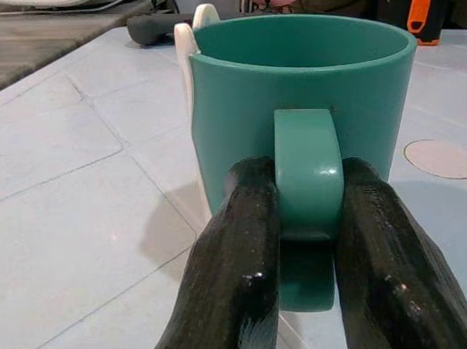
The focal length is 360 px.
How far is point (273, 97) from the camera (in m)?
0.093
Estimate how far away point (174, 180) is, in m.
0.225
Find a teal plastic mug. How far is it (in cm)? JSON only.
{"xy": [302, 90], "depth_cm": 9.2}
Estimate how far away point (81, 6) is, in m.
0.646
